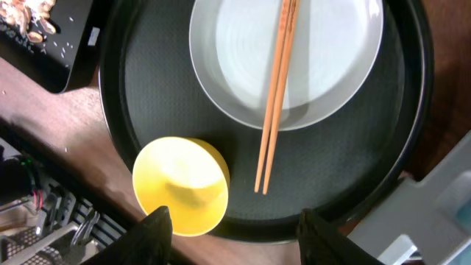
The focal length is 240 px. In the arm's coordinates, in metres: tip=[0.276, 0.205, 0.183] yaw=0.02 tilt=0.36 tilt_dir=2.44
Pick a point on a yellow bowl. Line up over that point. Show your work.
Yellow bowl: pixel (180, 171)
Where the gripper would land: (276, 136)
Gap right in the picture ≈ -0.125 m
Gap up in the picture ≈ -0.060 m
Picture right, in the arm's axes = (cos(yaw), sin(yaw)) = (cos(0.02), sin(0.02)) = (1.000, 0.020)
Picture up, in the arm's axes = (-sin(yaw), cos(yaw)) = (-0.020, 1.000)
Move = gap right * picture right + gap up * picture up = -0.125 * (1.000, 0.020) + (-0.060) * (-0.020, 1.000) = (-0.124, -0.062) m
New position = tip + move = (0.276, 0.205) + (-0.124, -0.062) = (0.152, 0.143) m
Distance to move = sqrt((-0.124)^2 + (-0.062)^2) = 0.139 m
Lined up before the move (within 0.02 m)? 0.139 >= 0.02, so no
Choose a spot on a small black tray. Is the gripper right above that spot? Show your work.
Small black tray: pixel (61, 73)
Where the gripper would land: (276, 136)
Gap right in the picture ≈ -0.318 m
Gap up in the picture ≈ 0.068 m
Picture right, in the arm's axes = (cos(yaw), sin(yaw)) = (cos(0.02), sin(0.02)) = (1.000, 0.020)
Picture up, in the arm's axes = (-sin(yaw), cos(yaw)) = (-0.020, 1.000)
Move = gap right * picture right + gap up * picture up = -0.318 * (1.000, 0.020) + 0.068 * (-0.020, 1.000) = (-0.319, 0.062) m
New position = tip + move = (0.276, 0.205) + (-0.319, 0.062) = (-0.043, 0.267) m
Distance to move = sqrt((-0.319)^2 + 0.062^2) = 0.325 m
Lined up (within 0.02 m)? 0.325 >= 0.02, so no
